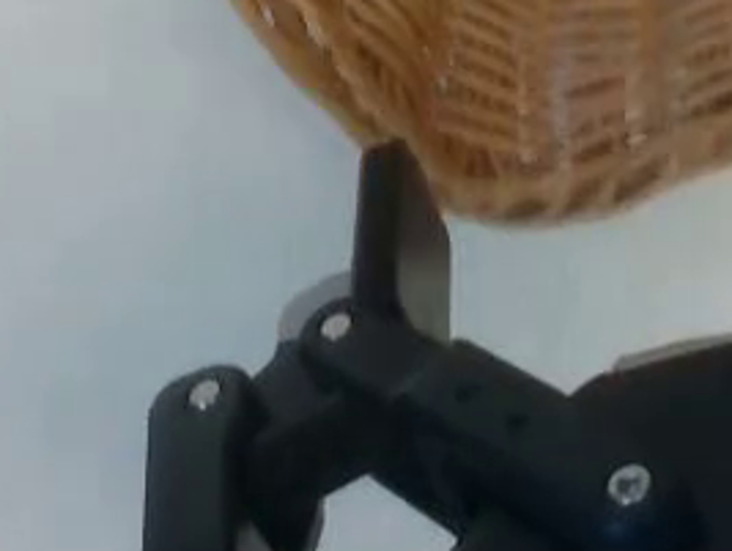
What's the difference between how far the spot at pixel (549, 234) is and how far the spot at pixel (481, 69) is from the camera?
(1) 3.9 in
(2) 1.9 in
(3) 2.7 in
(3)
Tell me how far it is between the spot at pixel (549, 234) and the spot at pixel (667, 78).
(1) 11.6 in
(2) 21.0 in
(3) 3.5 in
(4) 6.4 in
(3)
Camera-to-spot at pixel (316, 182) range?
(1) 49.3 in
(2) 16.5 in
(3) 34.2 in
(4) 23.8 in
(2)
